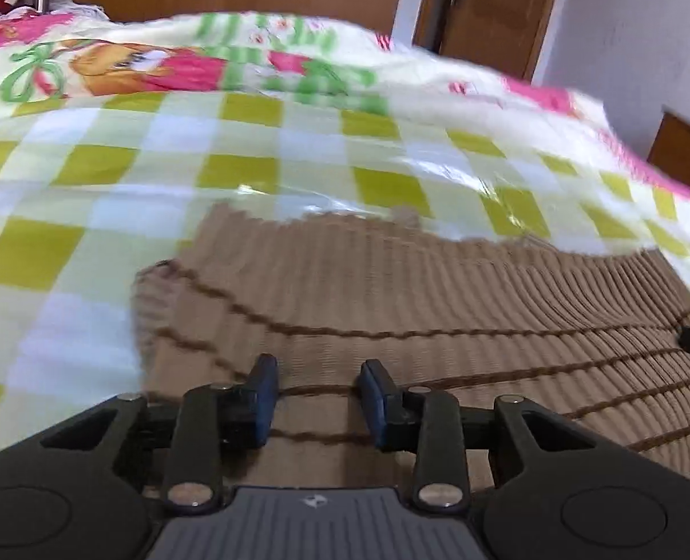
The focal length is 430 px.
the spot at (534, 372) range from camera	16.7 centimetres
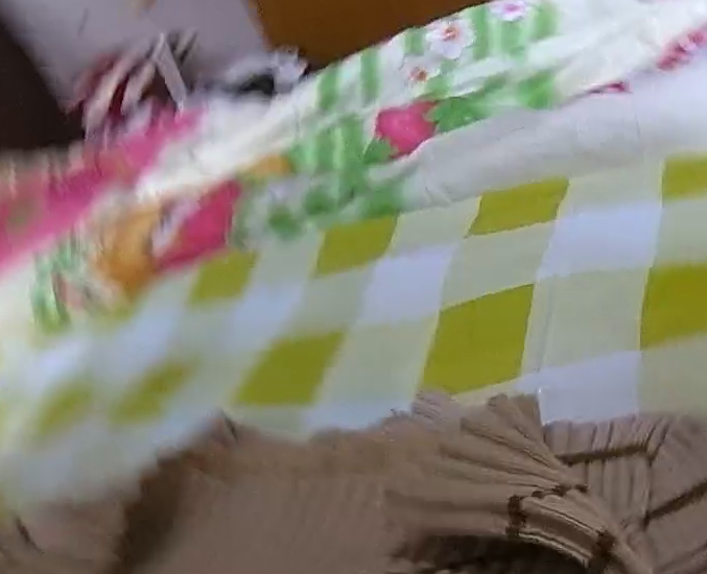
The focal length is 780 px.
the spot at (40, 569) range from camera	32.7 centimetres
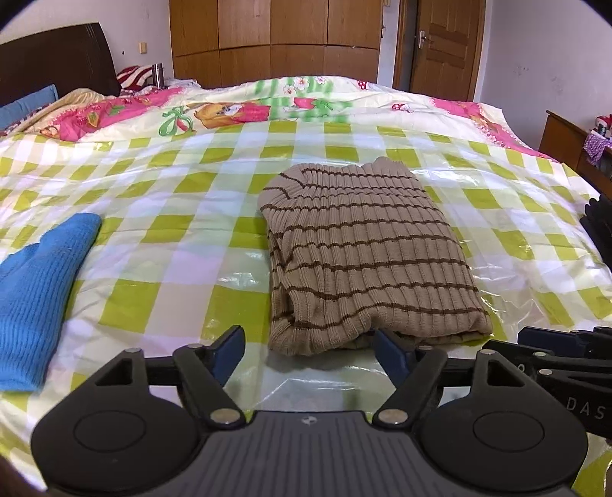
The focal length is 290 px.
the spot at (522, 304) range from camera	23.3 centimetres
